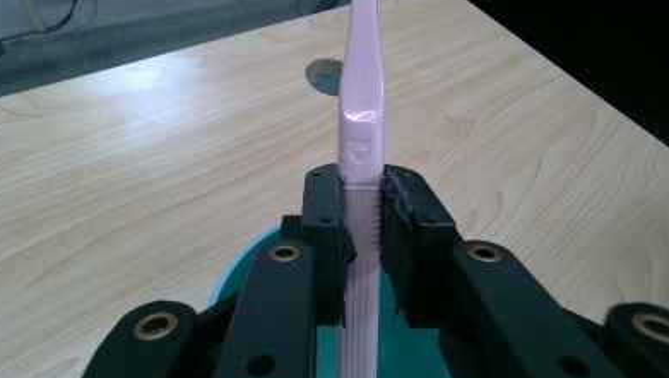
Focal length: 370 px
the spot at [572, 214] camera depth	11.9 inches
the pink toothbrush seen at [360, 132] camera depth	3.8 inches
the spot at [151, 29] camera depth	48.8 inches
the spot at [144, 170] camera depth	9.2 inches
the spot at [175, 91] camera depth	11.0 inches
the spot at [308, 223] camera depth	3.1 inches
